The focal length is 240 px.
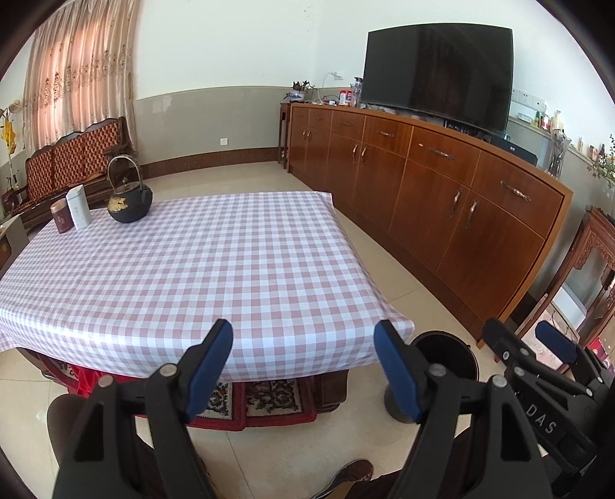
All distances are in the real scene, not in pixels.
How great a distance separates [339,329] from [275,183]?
2006 millimetres

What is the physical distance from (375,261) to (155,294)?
3.626 ft

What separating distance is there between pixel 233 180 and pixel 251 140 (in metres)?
0.75

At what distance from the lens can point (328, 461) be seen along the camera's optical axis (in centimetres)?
47.3

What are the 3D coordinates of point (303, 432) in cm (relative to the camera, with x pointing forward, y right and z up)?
(54.7, 1.0, -49.3)

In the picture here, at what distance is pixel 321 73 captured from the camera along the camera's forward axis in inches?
79.67

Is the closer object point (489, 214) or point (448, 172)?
point (489, 214)

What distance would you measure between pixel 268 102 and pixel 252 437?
115.77 inches

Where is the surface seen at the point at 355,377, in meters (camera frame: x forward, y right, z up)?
(0.703, 0.185, -0.387)

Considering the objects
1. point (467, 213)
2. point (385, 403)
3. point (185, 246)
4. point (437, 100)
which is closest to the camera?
point (185, 246)

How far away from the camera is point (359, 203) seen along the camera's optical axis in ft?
4.74

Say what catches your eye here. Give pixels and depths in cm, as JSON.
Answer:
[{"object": "pink-and-white checked tablecloth", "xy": [191, 264], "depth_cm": 41.3}]

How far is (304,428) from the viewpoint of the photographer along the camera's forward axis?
21.92 inches

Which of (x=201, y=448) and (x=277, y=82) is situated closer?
(x=201, y=448)

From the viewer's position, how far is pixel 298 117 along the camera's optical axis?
191.4 centimetres

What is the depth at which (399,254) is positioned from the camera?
1.21m

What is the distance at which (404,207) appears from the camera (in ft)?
3.62

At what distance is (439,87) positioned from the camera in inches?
34.77
